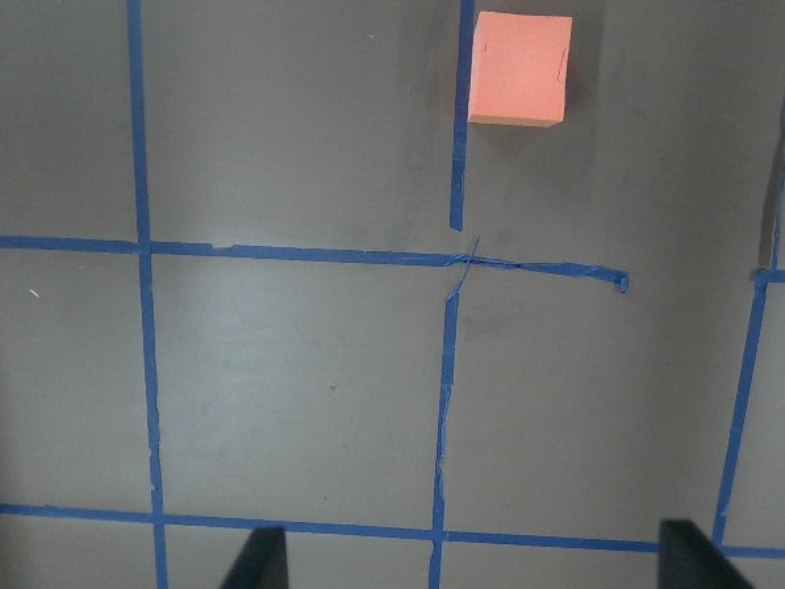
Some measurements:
1. 10cm forward along the gripper axis — would that still leave it short of the orange block?
yep
2. Across and up/down, how far is the orange block from where the TCP is pointing?
4.8cm to the right, 20.1cm up
